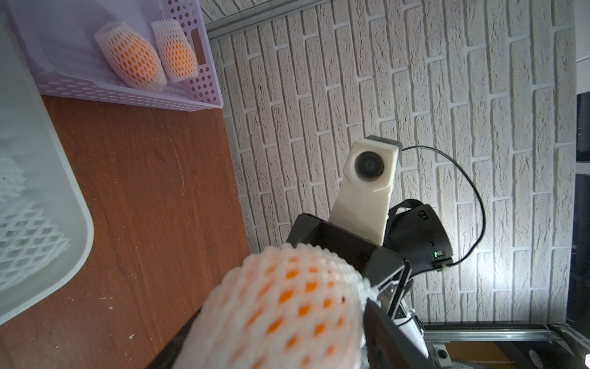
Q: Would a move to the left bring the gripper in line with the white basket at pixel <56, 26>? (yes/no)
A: Yes
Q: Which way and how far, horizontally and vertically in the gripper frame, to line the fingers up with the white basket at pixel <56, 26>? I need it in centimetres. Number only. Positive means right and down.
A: (-29.1, -14.3)
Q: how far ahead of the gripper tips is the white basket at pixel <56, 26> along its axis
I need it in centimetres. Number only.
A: 25.5
